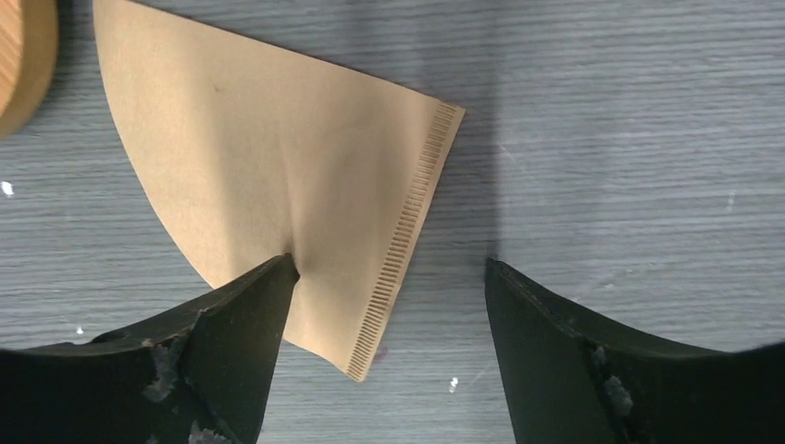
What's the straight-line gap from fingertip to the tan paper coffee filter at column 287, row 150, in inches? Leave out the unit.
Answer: 2.2
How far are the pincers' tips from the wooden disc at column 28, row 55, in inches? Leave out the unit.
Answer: 4.7
